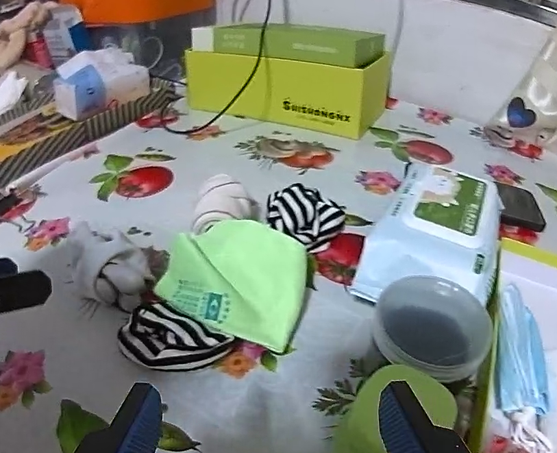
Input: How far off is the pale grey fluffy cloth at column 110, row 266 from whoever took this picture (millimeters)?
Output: The camera is 279 mm from the pale grey fluffy cloth at column 110, row 266.
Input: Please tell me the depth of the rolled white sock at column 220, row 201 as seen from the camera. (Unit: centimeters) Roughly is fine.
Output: I'd say 34 cm.
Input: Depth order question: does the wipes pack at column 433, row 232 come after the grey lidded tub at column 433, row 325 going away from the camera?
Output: yes
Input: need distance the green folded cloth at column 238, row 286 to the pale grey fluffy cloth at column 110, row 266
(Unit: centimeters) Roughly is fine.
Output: Approximately 9 cm.
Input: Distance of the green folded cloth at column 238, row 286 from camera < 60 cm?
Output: yes
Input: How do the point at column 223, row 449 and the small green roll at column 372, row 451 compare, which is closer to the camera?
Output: The small green roll at column 372, row 451 is closer.
